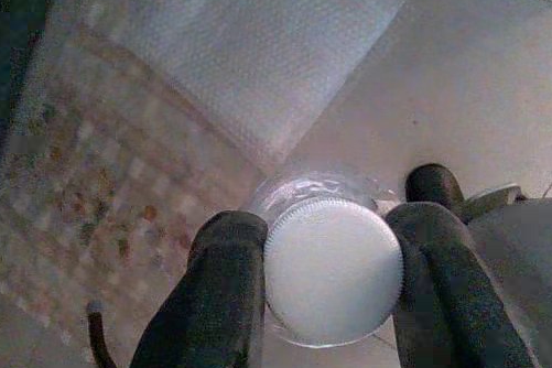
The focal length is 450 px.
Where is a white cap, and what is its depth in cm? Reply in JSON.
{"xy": [332, 252], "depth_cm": 8.8}
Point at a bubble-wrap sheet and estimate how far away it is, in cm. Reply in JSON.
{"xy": [261, 26], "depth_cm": 61.7}
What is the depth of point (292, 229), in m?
0.089
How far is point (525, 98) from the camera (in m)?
0.565
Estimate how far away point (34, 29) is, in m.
0.693
